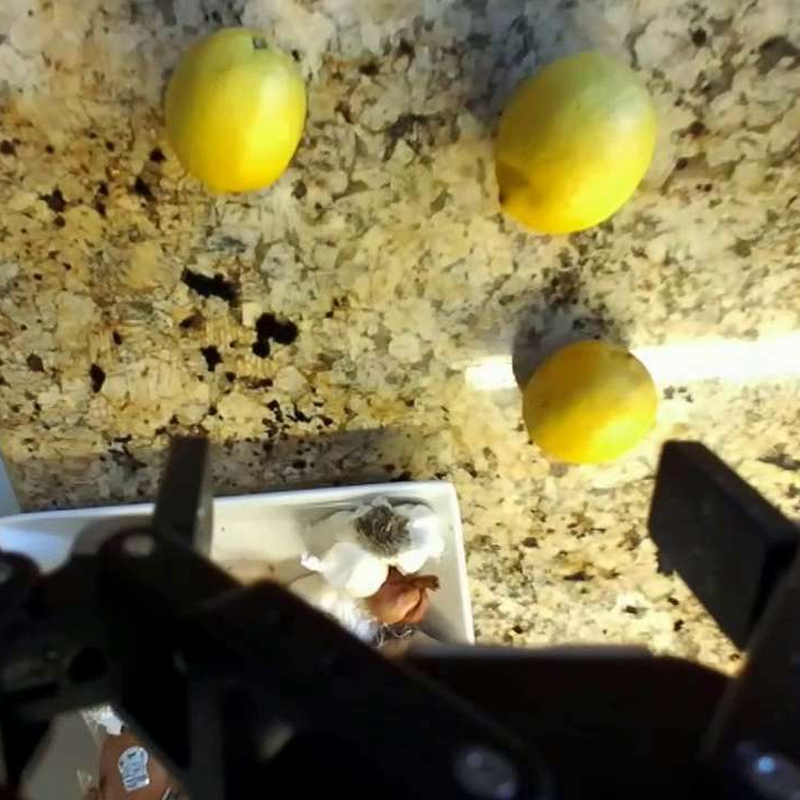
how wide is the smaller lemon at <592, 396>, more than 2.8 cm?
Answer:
yep
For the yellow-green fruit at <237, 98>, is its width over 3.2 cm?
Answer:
yep
